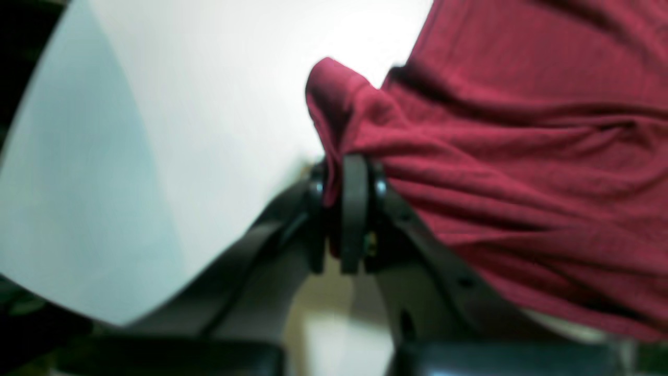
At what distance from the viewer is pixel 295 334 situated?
185mm

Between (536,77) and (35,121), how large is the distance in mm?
350

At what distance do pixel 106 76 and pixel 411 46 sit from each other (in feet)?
0.709

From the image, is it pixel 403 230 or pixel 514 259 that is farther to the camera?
pixel 514 259

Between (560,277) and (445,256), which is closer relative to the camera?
(445,256)

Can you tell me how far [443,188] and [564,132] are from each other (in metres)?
0.099

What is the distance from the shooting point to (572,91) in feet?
0.666

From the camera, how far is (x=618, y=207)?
0.192 metres

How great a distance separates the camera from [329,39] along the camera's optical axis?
0.206 metres

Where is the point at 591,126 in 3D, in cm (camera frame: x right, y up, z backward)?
(17.8, 4.5, -19.7)

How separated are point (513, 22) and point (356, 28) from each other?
12.1 cm

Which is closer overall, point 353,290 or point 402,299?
point 402,299

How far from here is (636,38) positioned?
0.670 feet

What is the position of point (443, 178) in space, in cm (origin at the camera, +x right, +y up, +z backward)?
(6.3, 0.7, -17.3)

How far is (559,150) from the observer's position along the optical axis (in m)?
0.196

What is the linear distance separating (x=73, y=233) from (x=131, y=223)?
0.120ft

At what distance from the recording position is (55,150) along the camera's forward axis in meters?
0.186

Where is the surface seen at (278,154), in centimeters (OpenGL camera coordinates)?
(-4.2, 2.5, -19.6)

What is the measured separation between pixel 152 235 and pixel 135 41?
0.445 feet

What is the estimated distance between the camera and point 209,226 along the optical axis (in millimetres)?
188

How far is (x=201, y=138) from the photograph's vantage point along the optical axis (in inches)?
7.60
